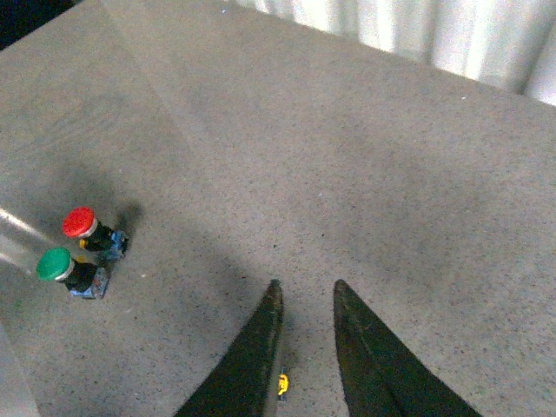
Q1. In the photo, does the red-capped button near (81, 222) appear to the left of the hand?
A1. Yep

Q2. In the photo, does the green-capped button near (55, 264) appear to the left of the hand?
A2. Yep

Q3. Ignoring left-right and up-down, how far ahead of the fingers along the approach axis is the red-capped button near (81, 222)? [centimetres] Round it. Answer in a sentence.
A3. The approach-axis offset between the TCP and the red-capped button near (81, 222) is 25cm.

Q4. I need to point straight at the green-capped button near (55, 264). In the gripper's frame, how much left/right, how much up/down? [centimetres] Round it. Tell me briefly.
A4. You'd move 24cm left and 16cm down.

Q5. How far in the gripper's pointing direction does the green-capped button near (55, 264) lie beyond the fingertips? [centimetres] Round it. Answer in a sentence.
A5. The gripper's remaining advance to be level with the green-capped button near (55, 264) is 20cm.

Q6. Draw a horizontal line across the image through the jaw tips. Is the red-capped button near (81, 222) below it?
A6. Nope.

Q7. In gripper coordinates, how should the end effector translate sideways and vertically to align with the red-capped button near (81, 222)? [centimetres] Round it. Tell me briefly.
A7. Go 23cm left and 13cm down.

